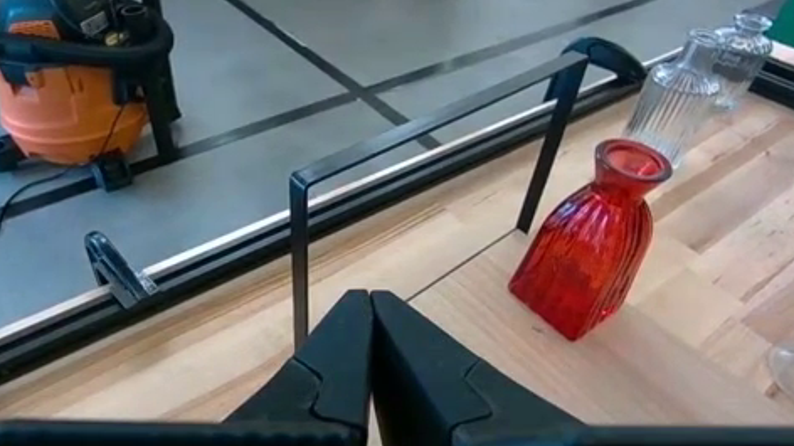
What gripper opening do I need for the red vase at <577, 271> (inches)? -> Roughly 2.1 in
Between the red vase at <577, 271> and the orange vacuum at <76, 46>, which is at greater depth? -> The orange vacuum
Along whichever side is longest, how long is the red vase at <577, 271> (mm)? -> Roughly 115 mm
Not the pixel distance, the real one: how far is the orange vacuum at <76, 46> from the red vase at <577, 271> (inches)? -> Roughly 62.0 in
